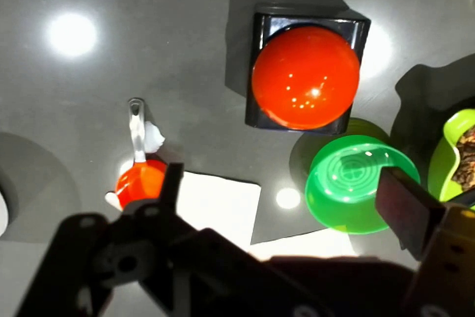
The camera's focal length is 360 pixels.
Looking at the picture, what's the actual width of the red dome at (306,69)? In cm, please. A rough figure will do. Return JSON.
Answer: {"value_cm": 9}
How far away does the red dome at (306,69) sit from the point where this was shot? In cm, please. A rough figure will do. Return JSON.
Answer: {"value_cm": 28}
